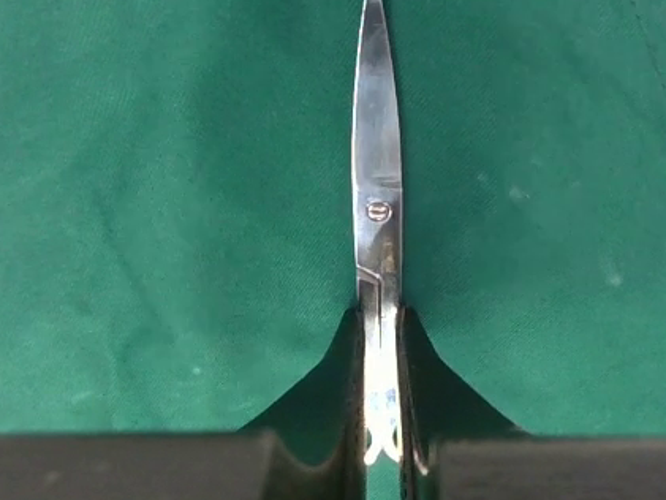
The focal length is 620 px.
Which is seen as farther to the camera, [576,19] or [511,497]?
[576,19]

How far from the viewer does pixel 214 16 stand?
0.354 ft

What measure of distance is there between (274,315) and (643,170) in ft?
0.286

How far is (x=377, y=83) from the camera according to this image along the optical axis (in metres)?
0.111

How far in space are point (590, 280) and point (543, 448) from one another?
0.358 ft

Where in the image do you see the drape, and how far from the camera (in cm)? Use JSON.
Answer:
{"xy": [125, 102], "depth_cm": 11.9}

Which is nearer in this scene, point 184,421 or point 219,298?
point 219,298

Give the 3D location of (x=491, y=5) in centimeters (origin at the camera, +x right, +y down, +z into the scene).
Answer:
(2.7, -4.1, 10.1)

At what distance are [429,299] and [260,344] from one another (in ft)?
0.143

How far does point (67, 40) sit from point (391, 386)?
3.82 inches

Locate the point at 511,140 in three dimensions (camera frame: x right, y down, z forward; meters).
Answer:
(0.034, -0.021, 0.115)

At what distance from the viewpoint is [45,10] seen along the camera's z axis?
11.0cm

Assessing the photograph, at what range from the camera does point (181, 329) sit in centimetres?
15.3

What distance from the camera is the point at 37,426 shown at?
18.0 centimetres

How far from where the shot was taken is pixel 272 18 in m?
0.107

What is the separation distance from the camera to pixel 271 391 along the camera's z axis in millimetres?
163

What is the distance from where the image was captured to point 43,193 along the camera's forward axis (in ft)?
0.438
